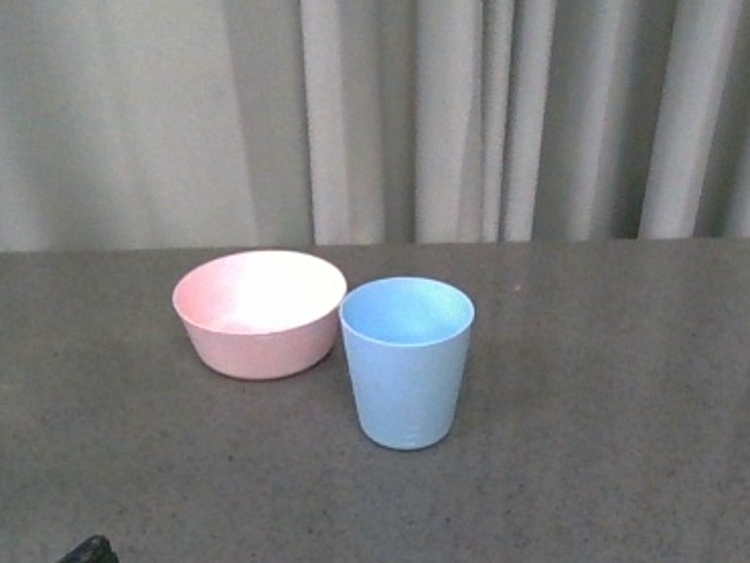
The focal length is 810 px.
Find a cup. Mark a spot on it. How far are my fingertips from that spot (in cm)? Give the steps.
Where the fingertips would meet: at (444, 555), depth ≈ 10.0 cm
Cup: at (406, 325), depth ≈ 50.1 cm
Ahead = object depth − fingertip depth = 50.1 − 10.0 = 40.1 cm
Right of the fingertips ≈ 0.8 cm
Down from the fingertips ≈ -5.3 cm
Straight-line distance = √(ahead² + right² + down²) = √(40.1² + 0.8² + (-5.3)²) = 40.5 cm
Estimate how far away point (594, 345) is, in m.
0.586
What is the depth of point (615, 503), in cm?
44.6
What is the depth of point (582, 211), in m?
0.737
